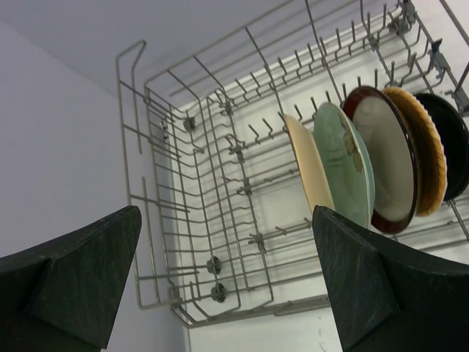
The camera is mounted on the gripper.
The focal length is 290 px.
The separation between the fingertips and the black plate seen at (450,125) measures 31.7 cm.
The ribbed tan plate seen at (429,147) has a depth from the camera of 30.8 cm.
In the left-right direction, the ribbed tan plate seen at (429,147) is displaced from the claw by 21.5 cm to the right.
